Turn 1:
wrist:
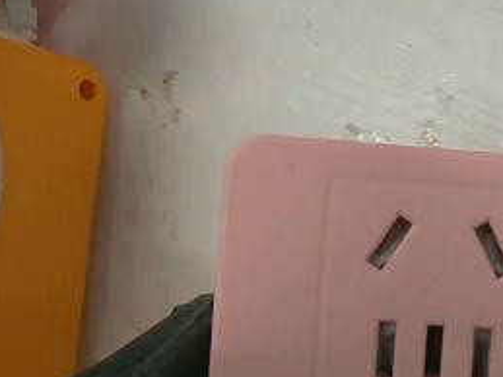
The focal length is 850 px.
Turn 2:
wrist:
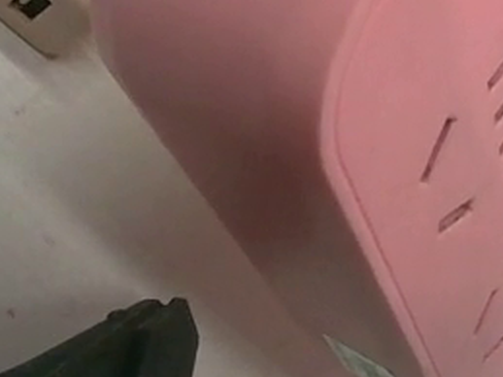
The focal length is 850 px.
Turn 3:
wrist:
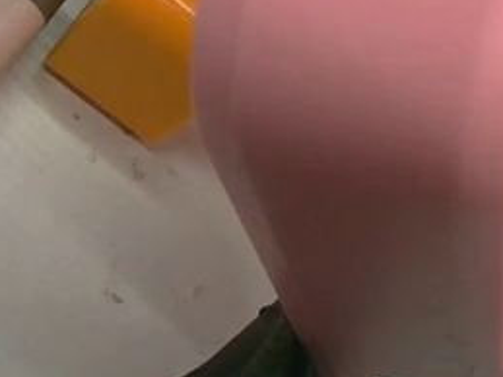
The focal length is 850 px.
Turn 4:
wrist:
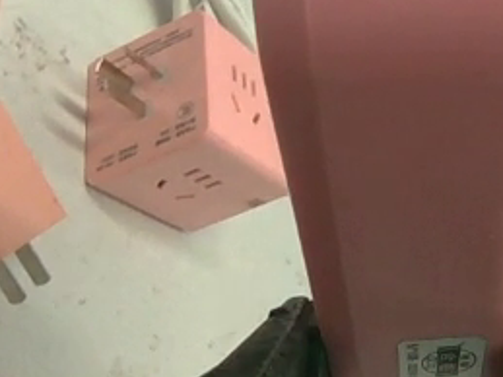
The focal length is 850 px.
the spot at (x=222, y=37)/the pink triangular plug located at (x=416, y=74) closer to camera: pink triangular plug located at (x=416, y=74)
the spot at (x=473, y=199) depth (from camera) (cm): 8.7
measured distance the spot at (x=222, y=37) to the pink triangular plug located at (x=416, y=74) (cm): 27.6
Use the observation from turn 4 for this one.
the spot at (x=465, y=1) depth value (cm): 7.1
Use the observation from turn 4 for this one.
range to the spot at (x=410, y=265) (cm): 9.8
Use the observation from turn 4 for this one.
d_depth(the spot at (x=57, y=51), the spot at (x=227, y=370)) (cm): 24.9
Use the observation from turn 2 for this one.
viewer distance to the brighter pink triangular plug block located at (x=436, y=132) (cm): 8.4
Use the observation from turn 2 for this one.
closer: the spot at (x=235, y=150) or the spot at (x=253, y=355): spot at (x=235, y=150)
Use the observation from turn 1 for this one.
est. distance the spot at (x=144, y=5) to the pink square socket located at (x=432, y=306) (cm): 17.6
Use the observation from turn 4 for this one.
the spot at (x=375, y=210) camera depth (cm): 9.1
